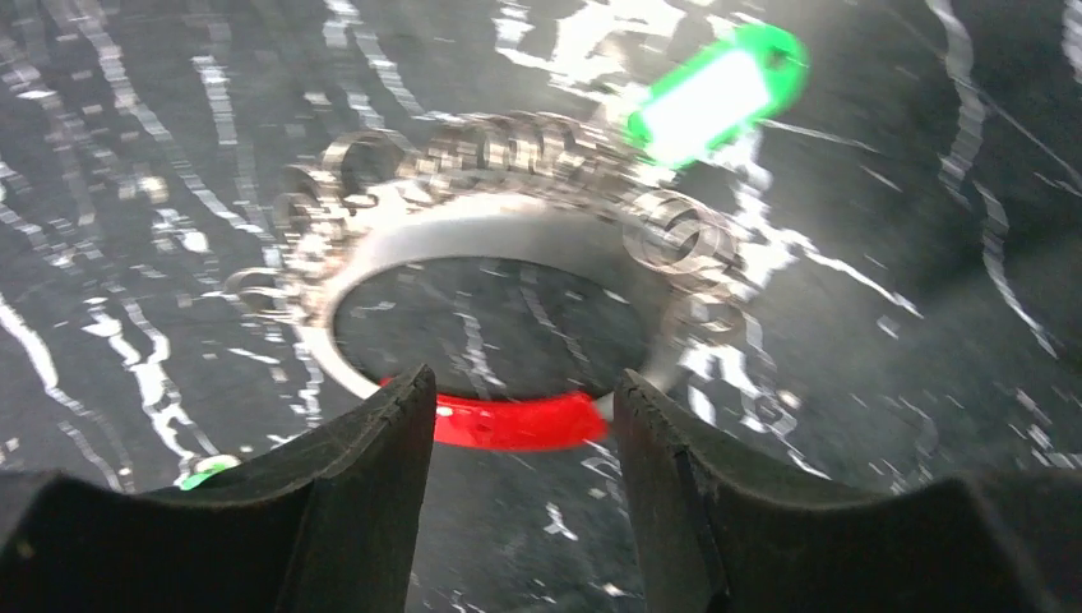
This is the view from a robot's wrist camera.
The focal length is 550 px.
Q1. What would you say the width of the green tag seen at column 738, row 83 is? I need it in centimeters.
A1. approx. 2.4 cm

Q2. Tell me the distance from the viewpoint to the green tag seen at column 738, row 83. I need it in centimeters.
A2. approx. 14.9 cm

